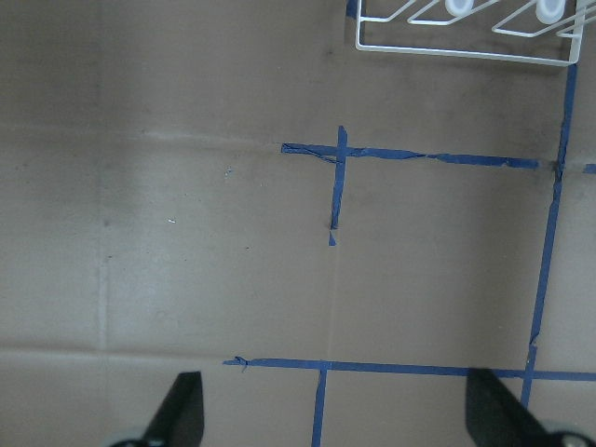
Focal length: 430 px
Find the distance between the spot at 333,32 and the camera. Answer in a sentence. The z-distance from the camera to the spot at 333,32 is 44.1 centimeters.
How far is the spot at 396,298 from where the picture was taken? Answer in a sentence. The spot at 396,298 sits 48.4 centimeters from the camera.
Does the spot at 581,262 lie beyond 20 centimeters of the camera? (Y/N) Y
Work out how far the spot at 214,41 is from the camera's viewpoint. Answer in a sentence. By my estimate, the spot at 214,41 is 43.9 centimeters from the camera.
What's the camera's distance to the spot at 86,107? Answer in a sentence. The estimated depth of the spot at 86,107 from the camera is 44.4 centimeters.
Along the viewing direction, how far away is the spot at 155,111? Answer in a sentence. From the viewpoint of this photo, the spot at 155,111 is 44.7 centimeters away.
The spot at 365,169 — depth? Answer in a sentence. The spot at 365,169 has a depth from the camera of 46.3 centimeters.
